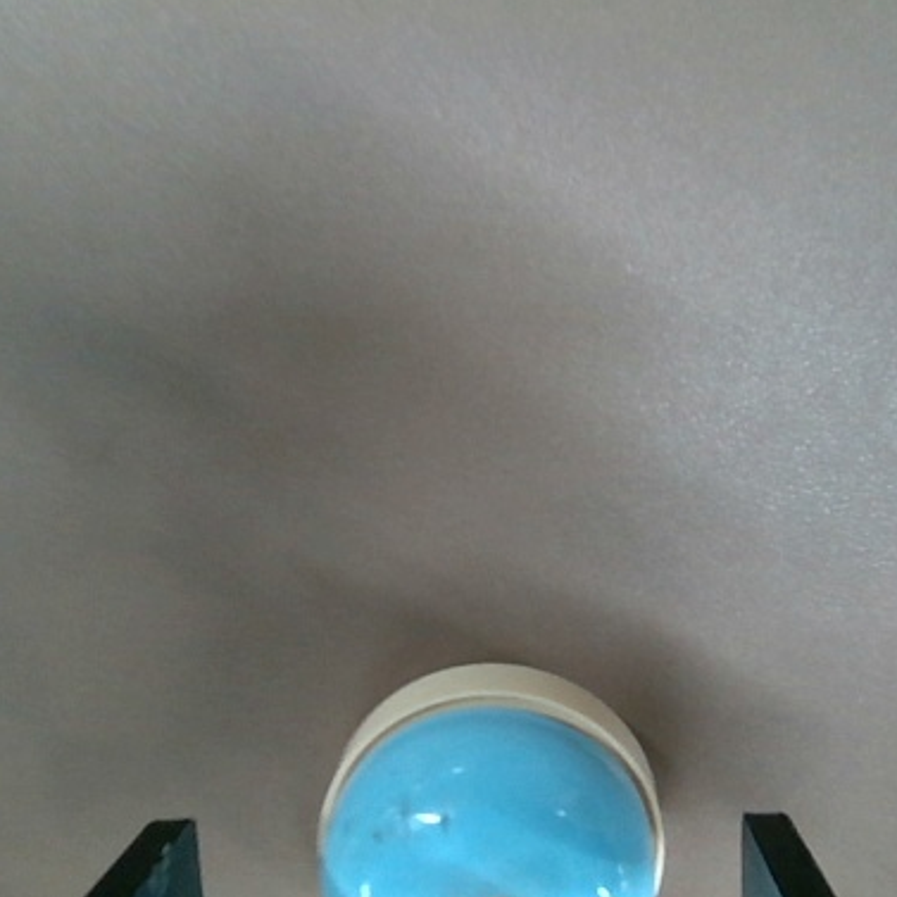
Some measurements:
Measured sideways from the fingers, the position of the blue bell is 5 mm right.
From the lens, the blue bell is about 141 mm away.
